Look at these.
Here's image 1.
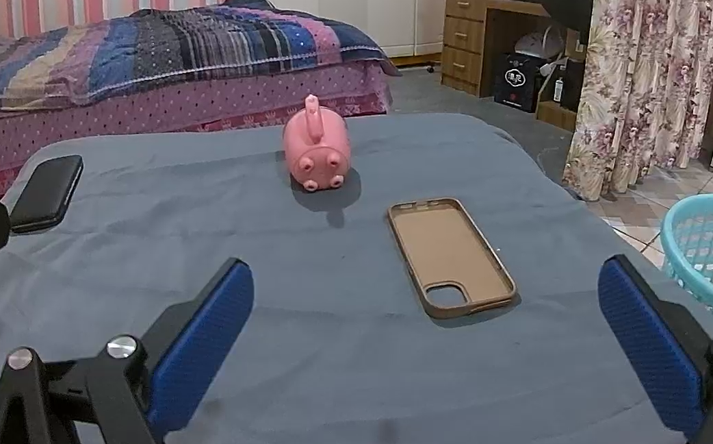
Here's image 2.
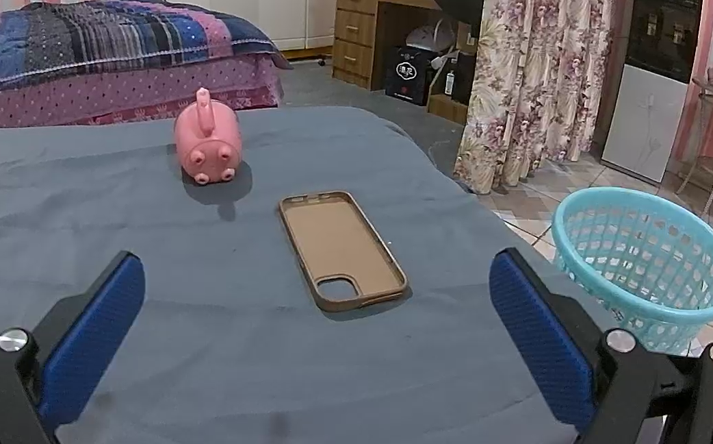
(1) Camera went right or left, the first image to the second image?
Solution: right
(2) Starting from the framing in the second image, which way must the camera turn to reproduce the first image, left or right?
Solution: left
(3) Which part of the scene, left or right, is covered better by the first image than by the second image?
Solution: left
